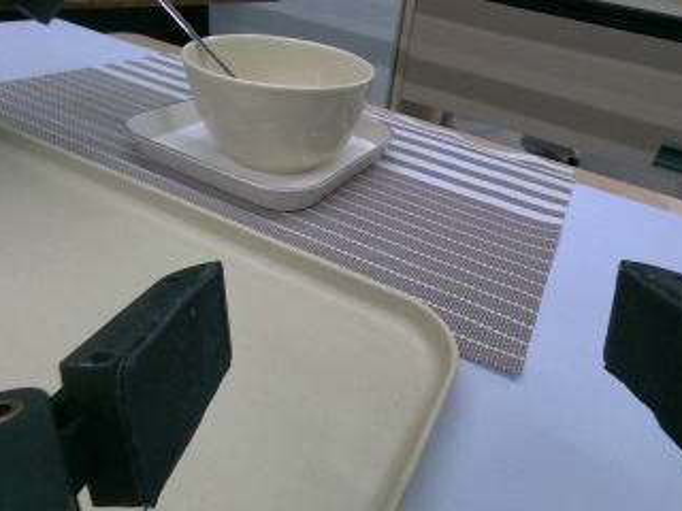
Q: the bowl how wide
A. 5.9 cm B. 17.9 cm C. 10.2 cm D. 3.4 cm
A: C.
